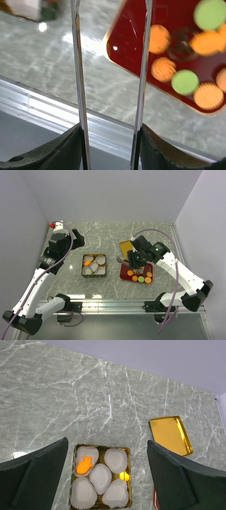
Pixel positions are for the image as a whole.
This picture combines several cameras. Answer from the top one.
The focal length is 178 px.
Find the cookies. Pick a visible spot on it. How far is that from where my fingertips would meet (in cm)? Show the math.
Where the fingertips would meet: at (111, 127), depth ≈ 14.9 cm
Cookies: at (185, 82), depth ≈ 31.2 cm
Ahead = object depth - fingertip depth = 31.2 - 14.9 = 16.3 cm
Right of the fingertips ≈ 12.5 cm
Down from the fingertips ≈ -5.9 cm
Total distance = √(ahead² + right² + down²) = √(16.3² + 12.5² + (-5.9)²) = 21.4 cm
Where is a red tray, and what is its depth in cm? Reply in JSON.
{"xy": [127, 31], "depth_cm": 30.2}
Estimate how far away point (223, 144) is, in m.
0.367
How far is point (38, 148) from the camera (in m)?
0.092
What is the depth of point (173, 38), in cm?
29.2
